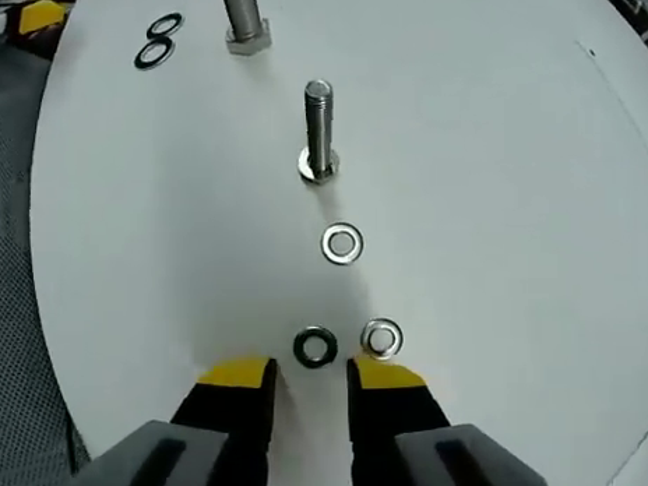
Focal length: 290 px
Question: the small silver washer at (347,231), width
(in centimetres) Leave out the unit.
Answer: 1.9

